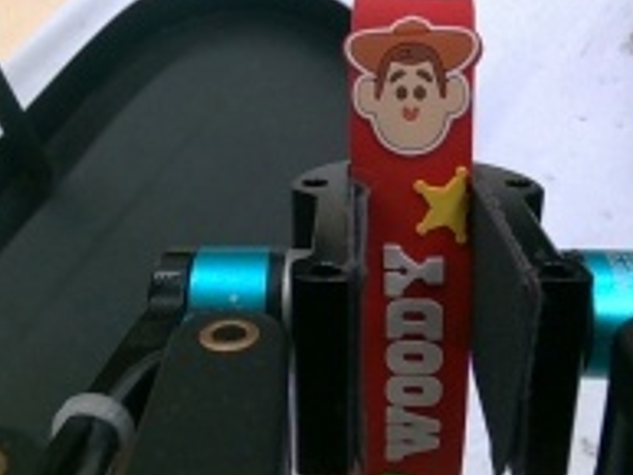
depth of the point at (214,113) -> 36.1 cm
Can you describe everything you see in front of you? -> A red strip decorated with a cartoon face in a brown hat, a yellow star and raised grey lettering stands upright between black gripper jaws. Bright blue cylindrical parts sit on either side of the gripper. Behind it are a dark, tray-like surface with a rounded corner on the left and a pale surface on the right.
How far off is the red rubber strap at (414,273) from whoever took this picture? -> 8.9 cm
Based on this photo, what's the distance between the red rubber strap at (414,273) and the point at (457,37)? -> 2.9 cm
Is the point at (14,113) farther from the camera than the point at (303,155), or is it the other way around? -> the point at (303,155)
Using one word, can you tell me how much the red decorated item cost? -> Unknown
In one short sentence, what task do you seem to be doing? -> I seem to be gripping or handling a red strap-like item with a cartoon face on it.
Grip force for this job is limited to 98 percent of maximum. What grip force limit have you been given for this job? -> 98 percent of maximum
